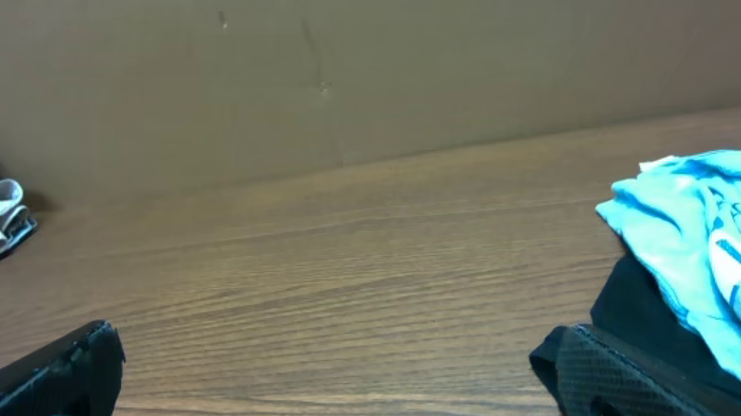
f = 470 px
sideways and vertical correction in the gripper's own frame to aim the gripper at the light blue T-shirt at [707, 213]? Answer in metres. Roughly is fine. right: 0.26 metres and down: 0.09 metres
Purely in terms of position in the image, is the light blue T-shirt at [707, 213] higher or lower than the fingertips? higher
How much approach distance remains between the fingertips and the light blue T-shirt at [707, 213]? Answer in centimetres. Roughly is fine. ~22 centimetres
